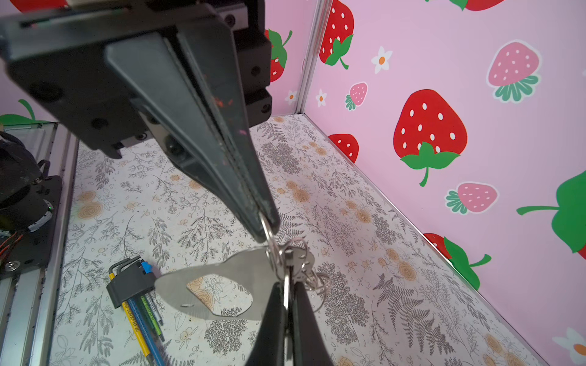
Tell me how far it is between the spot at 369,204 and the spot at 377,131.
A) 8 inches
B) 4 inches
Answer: A) 8 inches
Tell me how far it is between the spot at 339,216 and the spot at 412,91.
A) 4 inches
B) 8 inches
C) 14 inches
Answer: C) 14 inches
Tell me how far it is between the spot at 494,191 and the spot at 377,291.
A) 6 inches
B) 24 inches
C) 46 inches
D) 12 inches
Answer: D) 12 inches
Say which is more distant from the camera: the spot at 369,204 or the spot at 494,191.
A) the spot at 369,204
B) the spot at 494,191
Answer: A) the spot at 369,204
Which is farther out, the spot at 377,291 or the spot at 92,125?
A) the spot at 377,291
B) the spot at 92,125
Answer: A) the spot at 377,291
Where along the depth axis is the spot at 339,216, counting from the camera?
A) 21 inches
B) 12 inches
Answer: A) 21 inches
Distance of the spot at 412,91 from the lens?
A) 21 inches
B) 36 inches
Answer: A) 21 inches
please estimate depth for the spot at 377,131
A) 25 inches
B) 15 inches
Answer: A) 25 inches
